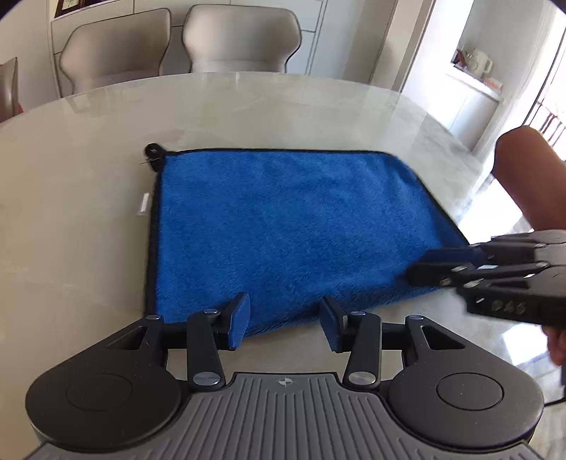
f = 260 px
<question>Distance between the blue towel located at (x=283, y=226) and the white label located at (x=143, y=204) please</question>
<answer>The distance is about 12.7cm.</answer>
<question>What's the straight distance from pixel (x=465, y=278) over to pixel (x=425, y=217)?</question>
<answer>Best guess: 11.4cm.</answer>
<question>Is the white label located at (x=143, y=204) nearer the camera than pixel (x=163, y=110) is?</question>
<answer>Yep.</answer>
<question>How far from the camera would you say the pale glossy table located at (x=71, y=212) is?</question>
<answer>The camera is 19.1cm from the pale glossy table located at (x=71, y=212).</answer>
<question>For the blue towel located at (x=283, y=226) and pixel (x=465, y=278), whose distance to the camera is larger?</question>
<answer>The blue towel located at (x=283, y=226) is further.</answer>
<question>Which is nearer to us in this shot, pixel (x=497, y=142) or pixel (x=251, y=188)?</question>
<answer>The nearer one is pixel (x=251, y=188).</answer>
